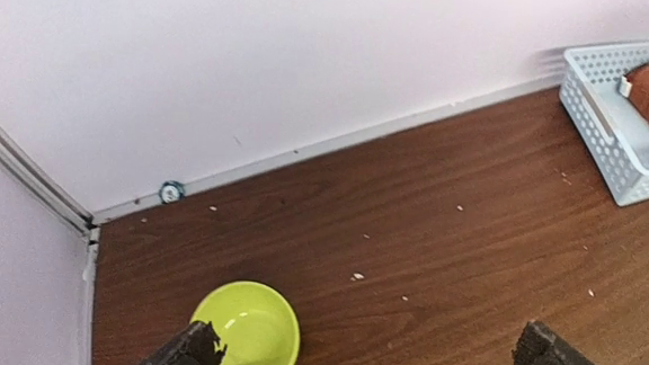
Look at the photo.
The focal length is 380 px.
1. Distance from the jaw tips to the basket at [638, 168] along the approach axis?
22.5 cm
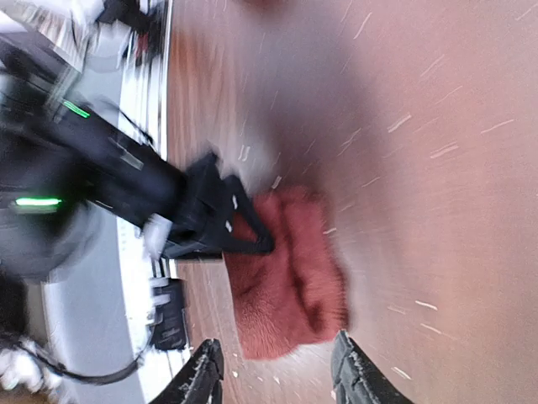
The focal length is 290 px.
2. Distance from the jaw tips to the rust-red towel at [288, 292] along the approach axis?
12.2 cm
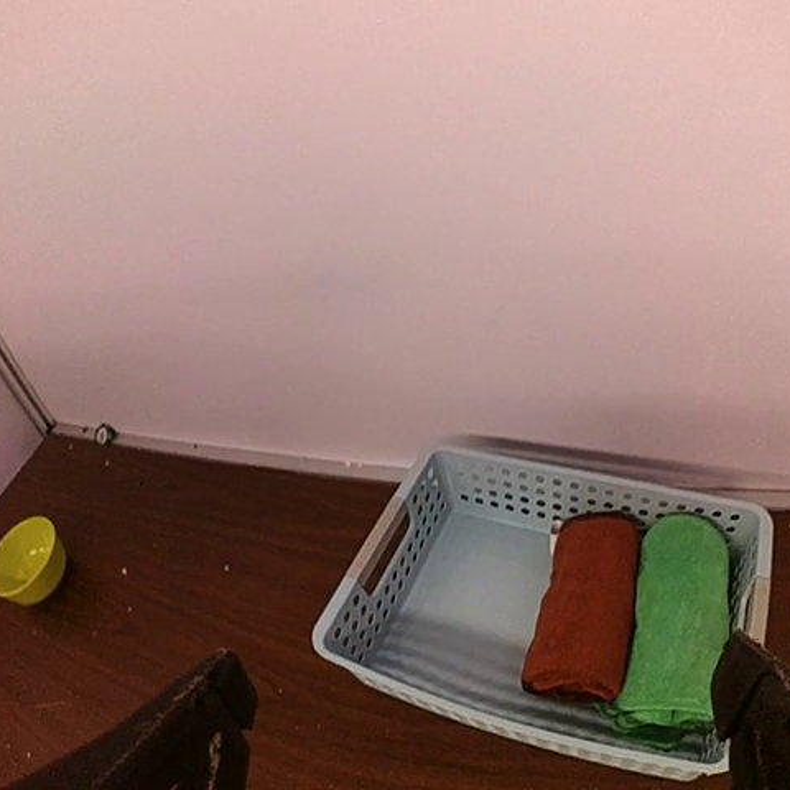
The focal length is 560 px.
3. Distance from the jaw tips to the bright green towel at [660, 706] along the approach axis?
13.6 cm
